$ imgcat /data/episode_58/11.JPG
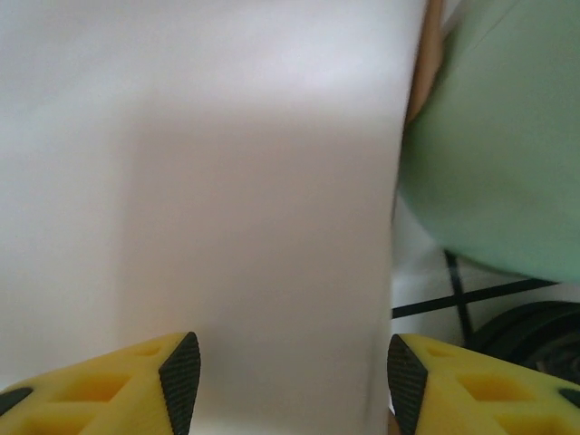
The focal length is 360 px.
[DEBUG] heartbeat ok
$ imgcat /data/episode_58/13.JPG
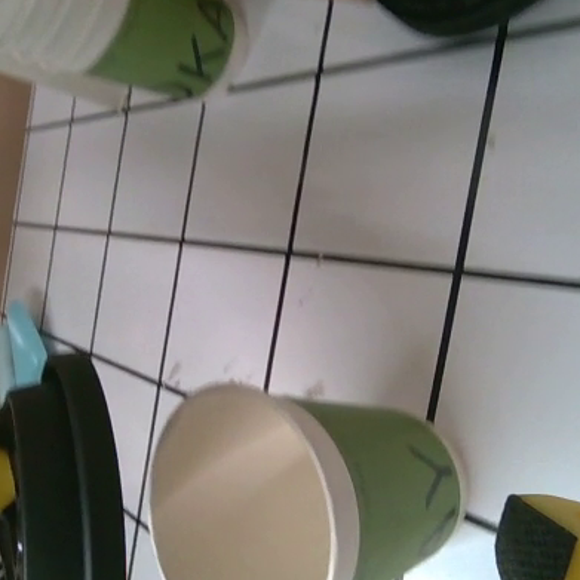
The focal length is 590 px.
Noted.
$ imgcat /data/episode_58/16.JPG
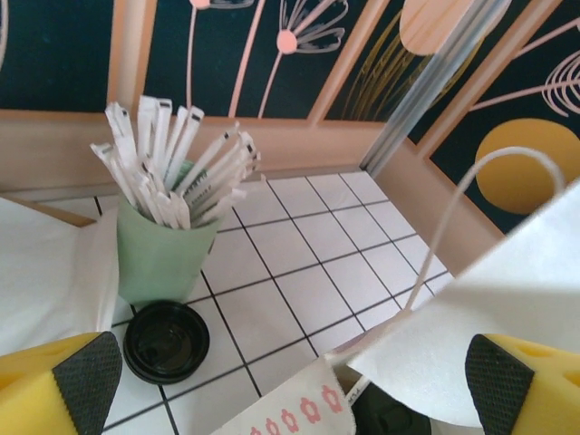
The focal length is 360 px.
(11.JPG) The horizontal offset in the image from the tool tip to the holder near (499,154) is 4.0 centimetres to the right.
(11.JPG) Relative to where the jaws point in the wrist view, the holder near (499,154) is 5.3 centimetres up.
